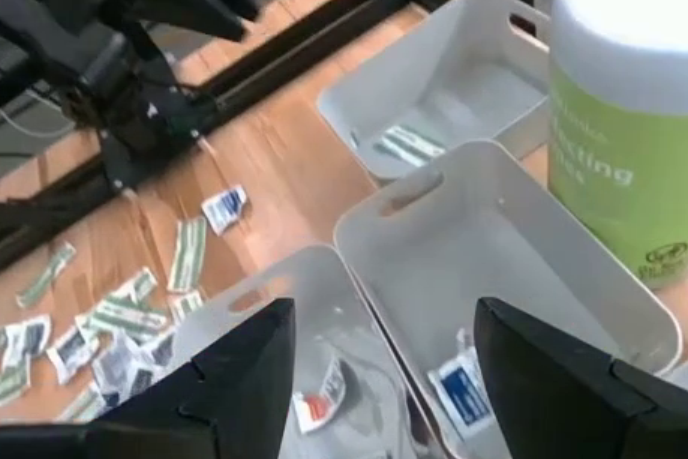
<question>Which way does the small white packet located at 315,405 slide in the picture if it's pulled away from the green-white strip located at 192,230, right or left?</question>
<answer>right</answer>
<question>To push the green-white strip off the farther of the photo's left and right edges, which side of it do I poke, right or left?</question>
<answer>left</answer>
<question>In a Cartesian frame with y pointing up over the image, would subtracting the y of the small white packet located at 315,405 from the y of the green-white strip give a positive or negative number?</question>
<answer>positive</answer>
